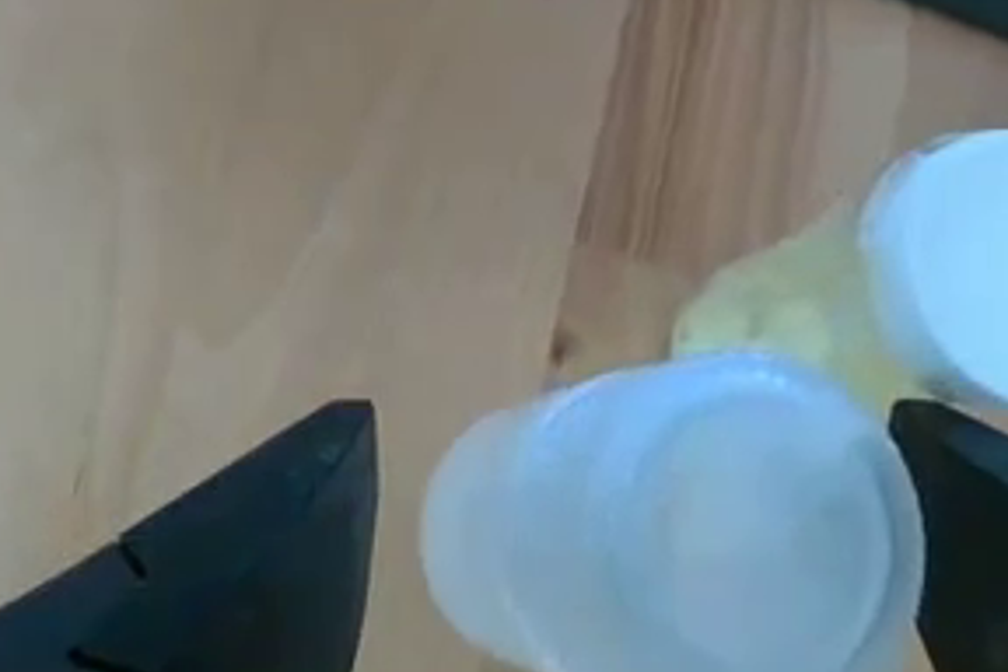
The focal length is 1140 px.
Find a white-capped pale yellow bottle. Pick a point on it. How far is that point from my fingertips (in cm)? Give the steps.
Where the fingertips would meet: pixel (626, 465), depth ≈ 11.0 cm
White-capped pale yellow bottle: pixel (957, 292), depth ≈ 10.3 cm
Forward = object depth - fingertip depth = 10.3 - 11.0 = -0.7 cm
Right of the fingertips ≈ 2.9 cm
Down from the fingertips ≈ -1.7 cm
Total distance = sqrt(forward^2 + right^2 + down^2) = sqrt((-0.7)^2 + 2.9^2 + (-1.7)^2) = 3.4 cm
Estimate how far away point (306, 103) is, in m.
0.155
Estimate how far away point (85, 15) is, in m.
0.148
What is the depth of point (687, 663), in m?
0.087
